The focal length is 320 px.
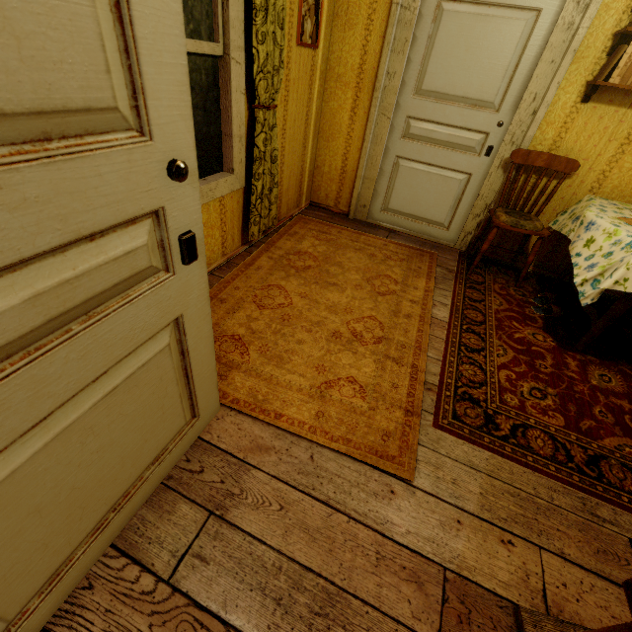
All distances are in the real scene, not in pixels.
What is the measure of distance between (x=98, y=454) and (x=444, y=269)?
3155 mm

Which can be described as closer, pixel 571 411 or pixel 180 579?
pixel 180 579

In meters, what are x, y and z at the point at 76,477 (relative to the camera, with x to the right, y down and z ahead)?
(-0.67, 0.45, 0.88)

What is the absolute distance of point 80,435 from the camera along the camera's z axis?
0.84 meters

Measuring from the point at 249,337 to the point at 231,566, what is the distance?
1208mm

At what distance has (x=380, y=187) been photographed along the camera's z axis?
145 inches

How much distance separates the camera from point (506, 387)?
6.73 feet

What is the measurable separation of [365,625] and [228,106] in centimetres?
284

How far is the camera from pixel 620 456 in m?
1.76

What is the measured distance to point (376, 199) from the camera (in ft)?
12.4

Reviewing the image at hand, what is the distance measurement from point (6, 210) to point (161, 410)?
81 centimetres

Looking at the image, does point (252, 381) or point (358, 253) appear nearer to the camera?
point (252, 381)

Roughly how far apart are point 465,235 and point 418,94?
151 cm

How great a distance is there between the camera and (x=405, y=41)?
287cm

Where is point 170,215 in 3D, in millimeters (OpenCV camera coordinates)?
(-397, -274, 862)

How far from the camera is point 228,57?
200 centimetres

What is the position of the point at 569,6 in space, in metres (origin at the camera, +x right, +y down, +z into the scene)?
(1.91, -2.34, 2.39)

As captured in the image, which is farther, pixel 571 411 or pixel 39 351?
pixel 571 411

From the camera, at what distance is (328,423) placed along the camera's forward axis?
5.48 feet

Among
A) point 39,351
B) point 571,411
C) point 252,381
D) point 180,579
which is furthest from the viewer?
point 571,411

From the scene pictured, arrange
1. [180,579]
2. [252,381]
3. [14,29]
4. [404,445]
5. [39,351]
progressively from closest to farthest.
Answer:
[14,29]
[39,351]
[180,579]
[404,445]
[252,381]

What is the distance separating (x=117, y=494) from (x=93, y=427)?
0.37 metres

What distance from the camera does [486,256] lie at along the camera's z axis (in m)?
3.58
